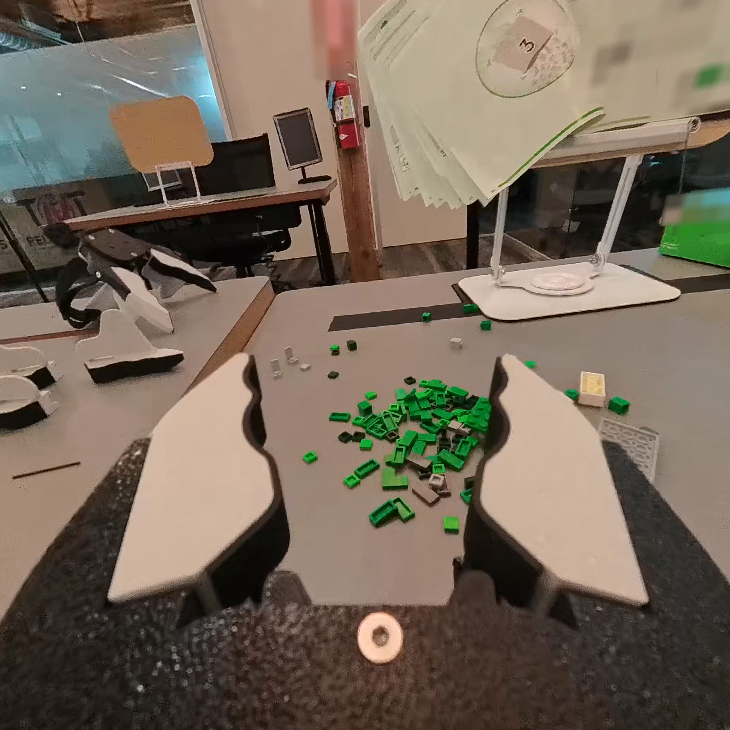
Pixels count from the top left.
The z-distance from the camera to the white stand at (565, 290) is 0.45 metres.
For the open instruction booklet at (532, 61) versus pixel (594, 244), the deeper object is pixel (594, 244).
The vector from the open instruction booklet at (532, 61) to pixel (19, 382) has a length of 0.49 metres.
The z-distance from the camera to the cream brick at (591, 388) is 0.27 metres.
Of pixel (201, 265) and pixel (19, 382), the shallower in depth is pixel (19, 382).
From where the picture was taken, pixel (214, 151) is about 2.39 metres away.
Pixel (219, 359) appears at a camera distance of 0.37 metres.
